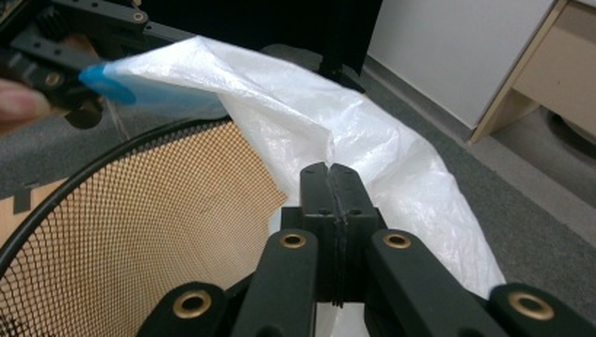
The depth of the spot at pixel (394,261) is 62 millimetres.
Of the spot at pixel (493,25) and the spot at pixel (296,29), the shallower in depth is the spot at pixel (493,25).
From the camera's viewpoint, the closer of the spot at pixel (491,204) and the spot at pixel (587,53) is the spot at pixel (587,53).
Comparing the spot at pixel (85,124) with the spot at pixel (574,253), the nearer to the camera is the spot at pixel (85,124).
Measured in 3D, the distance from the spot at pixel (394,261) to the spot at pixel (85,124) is 263 millimetres.
